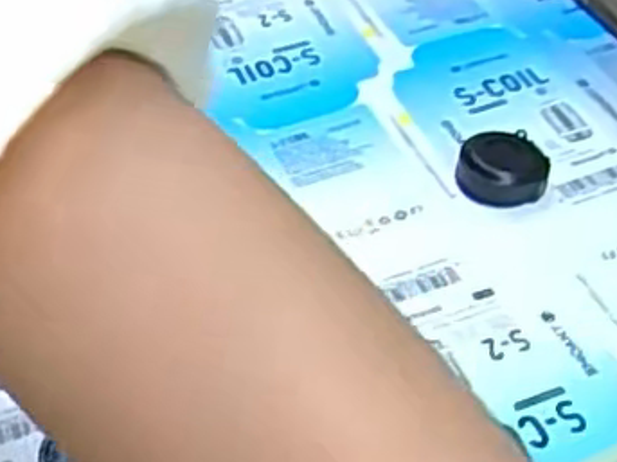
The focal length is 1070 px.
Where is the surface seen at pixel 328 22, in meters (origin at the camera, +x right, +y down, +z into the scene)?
(0.008, -0.089, 0.453)

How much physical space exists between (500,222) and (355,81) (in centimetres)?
9.1

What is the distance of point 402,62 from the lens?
0.429 m

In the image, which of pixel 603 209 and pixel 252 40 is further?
pixel 252 40

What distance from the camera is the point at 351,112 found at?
40.7 centimetres

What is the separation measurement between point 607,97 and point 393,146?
86mm

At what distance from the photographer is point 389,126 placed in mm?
405

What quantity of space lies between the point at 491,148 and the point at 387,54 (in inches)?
3.05

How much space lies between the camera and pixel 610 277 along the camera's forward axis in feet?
1.126

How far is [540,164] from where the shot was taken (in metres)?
0.373

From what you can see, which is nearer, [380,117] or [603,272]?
[603,272]

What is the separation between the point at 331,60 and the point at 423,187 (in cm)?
8.7

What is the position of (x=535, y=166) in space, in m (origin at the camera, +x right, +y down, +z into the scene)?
(0.079, -0.023, 0.373)

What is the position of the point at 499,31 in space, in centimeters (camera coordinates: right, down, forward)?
(7.9, -8.3, 44.3)

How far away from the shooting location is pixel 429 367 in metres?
0.166

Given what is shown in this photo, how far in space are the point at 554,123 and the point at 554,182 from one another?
0.117 ft

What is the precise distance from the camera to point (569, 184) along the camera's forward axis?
376mm

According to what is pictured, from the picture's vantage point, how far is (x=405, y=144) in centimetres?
39.7

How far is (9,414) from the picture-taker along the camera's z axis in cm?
31.3

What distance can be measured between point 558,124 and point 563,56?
40 mm

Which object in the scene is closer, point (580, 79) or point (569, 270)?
point (569, 270)
